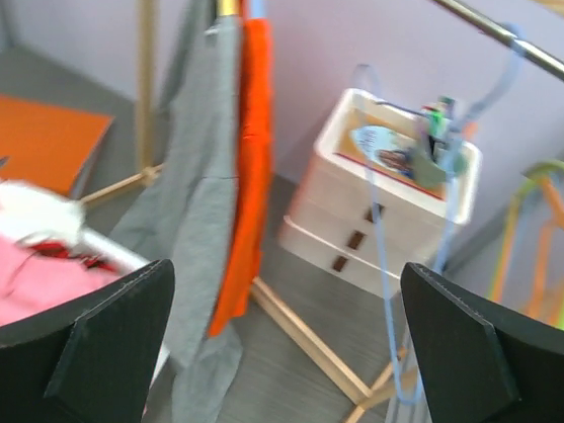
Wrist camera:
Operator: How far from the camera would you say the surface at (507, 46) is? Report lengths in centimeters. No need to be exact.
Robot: 27
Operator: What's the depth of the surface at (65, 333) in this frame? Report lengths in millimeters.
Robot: 79
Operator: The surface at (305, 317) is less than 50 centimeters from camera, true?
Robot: no
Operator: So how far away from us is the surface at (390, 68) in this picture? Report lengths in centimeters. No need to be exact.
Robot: 69
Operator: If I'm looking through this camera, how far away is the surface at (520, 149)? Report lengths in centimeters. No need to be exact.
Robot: 70
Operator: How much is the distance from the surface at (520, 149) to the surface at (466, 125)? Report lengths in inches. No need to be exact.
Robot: 6
